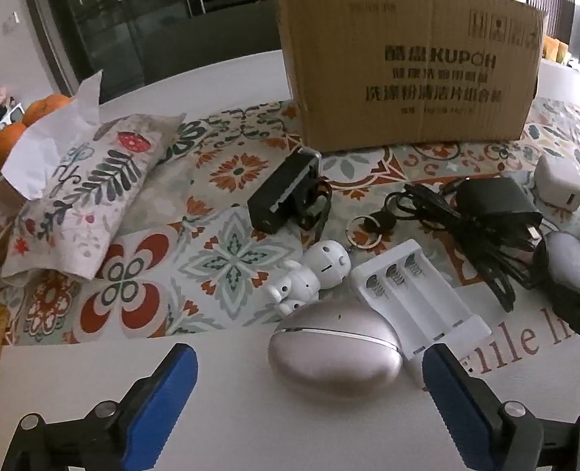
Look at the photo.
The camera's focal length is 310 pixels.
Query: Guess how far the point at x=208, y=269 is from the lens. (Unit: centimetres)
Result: around 20.1 centimetres
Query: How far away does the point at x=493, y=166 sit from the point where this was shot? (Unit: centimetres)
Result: around 23.0 centimetres
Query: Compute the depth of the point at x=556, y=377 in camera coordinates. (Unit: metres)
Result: around 0.110 metres
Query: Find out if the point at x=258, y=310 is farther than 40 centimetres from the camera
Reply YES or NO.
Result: NO
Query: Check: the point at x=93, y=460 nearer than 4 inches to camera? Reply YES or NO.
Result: YES
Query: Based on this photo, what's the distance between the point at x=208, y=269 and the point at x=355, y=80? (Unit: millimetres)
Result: around 174 millimetres
